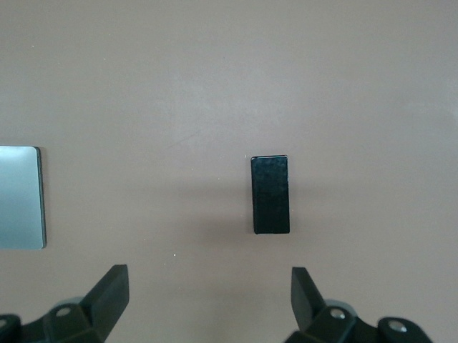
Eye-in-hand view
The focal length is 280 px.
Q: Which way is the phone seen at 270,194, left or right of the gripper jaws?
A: Right.
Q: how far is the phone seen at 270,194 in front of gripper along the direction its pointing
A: Roughly 0.380 meters.
